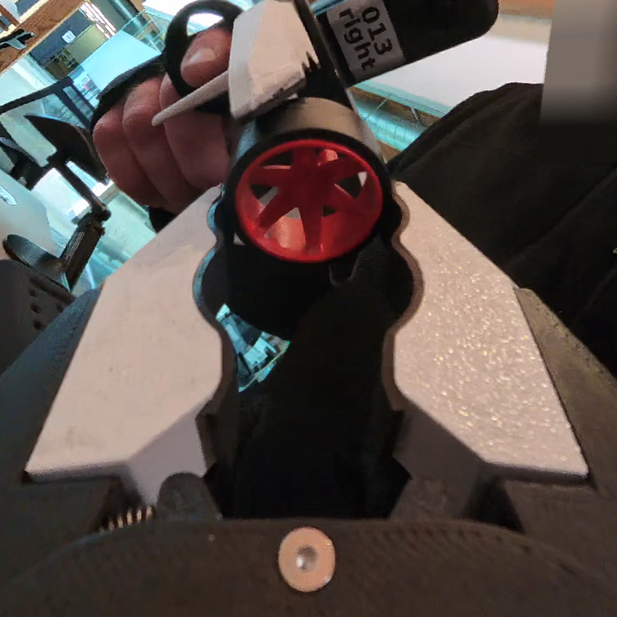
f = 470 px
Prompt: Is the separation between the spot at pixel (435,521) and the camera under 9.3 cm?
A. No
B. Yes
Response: B

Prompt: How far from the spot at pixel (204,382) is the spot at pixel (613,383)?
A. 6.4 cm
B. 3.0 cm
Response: A

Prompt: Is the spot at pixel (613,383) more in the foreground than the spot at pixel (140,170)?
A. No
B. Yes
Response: B

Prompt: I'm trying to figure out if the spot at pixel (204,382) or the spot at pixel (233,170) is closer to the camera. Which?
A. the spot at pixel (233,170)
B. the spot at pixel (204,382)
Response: B

